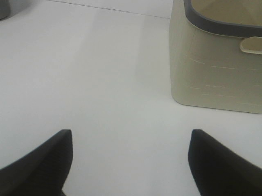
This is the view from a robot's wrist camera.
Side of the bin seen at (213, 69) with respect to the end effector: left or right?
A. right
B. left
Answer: A
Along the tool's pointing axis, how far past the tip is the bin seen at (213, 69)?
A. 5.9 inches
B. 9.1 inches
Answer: B
